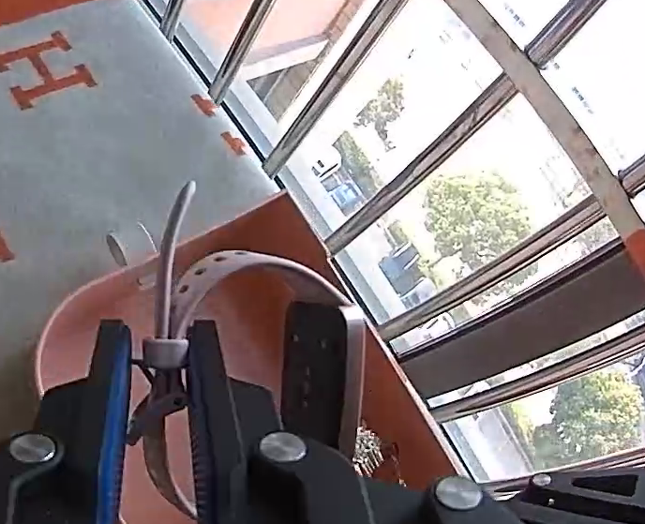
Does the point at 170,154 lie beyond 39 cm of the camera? no
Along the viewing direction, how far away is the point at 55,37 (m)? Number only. 0.277
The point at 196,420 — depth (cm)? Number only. 9.1
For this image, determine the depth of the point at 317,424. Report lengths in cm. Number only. 13.6
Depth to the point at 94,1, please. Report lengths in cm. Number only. 29.9
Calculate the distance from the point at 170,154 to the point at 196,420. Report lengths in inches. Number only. 8.6
